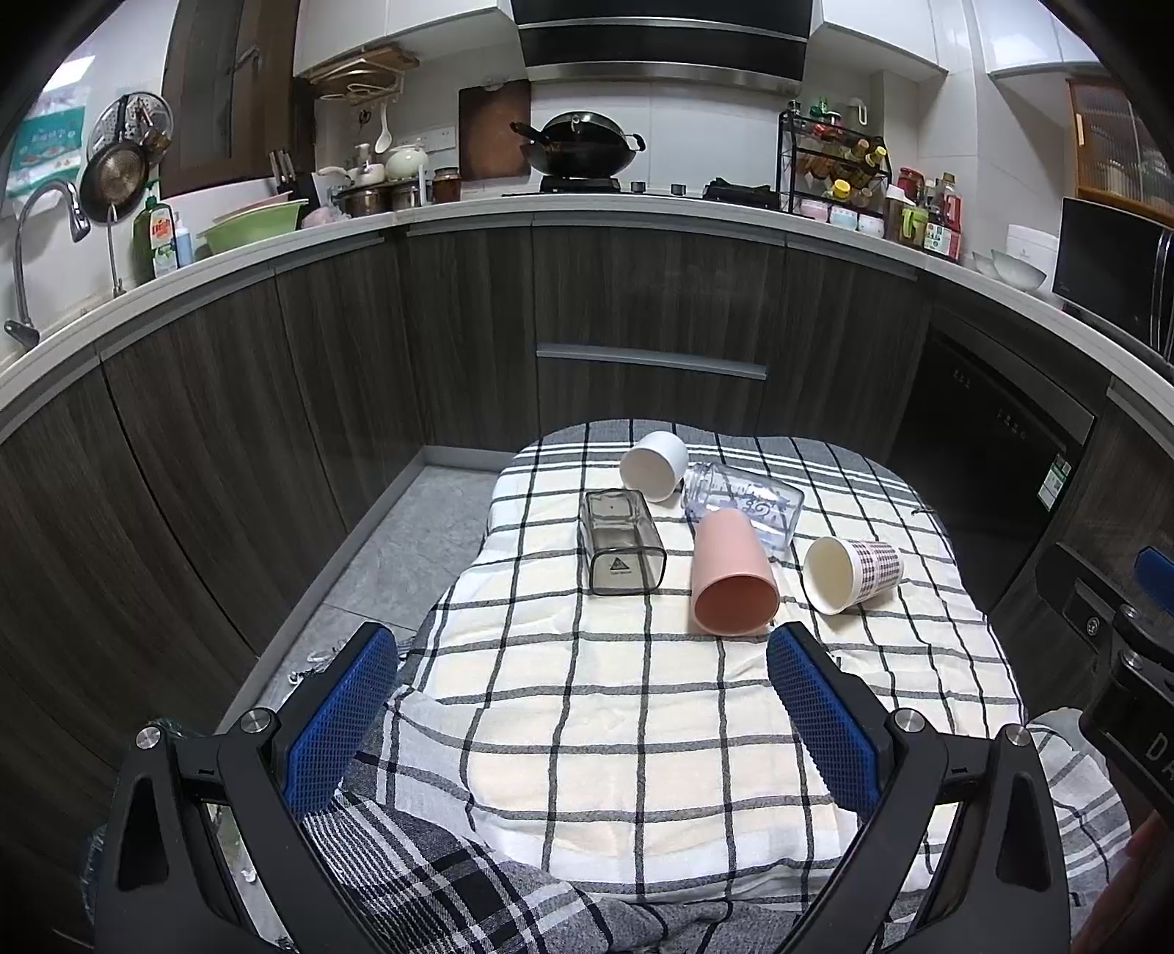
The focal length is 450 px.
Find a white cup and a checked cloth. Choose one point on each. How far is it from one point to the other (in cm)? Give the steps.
White cup: at (654, 465), depth ≈ 49.0 cm
Checked cloth: at (577, 770), depth ≈ 27.0 cm
Offset in the image plane ≈ 23.7 cm
Depth offset = 49.0 - 27.0 = 22.0 cm
Distance = √(offset in the image plane² + depth offset²) = √(23.7² + 22.0²) = 32.3 cm
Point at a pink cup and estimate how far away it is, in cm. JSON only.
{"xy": [735, 591], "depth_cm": 35.6}
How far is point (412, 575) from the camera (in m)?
1.07
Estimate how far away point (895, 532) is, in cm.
46.7
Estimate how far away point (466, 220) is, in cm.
93.6
